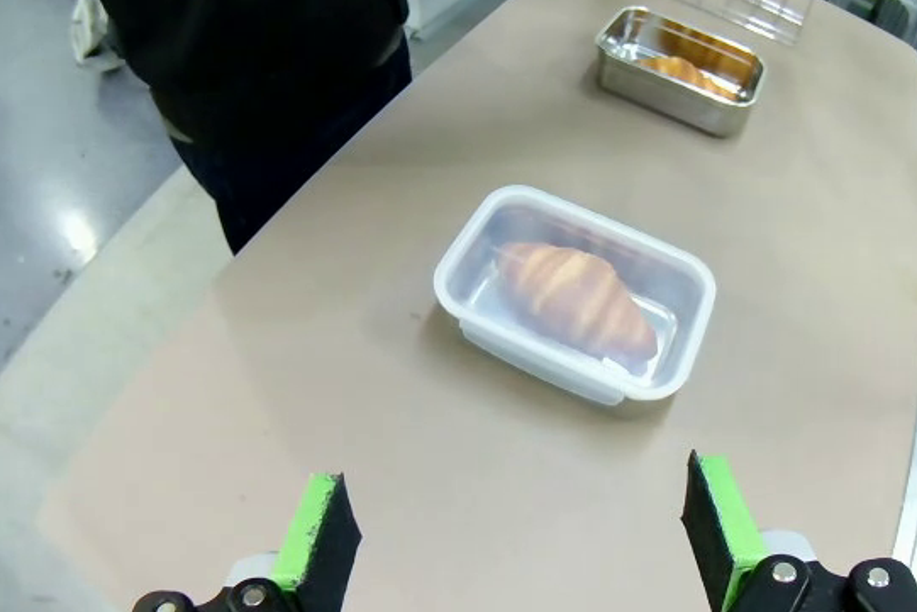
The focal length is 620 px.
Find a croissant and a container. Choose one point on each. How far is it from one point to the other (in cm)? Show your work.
Croissant: at (566, 290), depth ≈ 45.9 cm
Container: at (668, 282), depth ≈ 47.1 cm
Difference across the image ≈ 8.2 cm
Depth difference = 47.1 - 45.9 = 1.2 cm
Straight-line distance = √(difference across the image² + depth difference²) = √(8.2² + 1.2²) = 8.3 cm
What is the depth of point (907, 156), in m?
0.659
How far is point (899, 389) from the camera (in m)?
0.473
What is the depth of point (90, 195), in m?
1.707
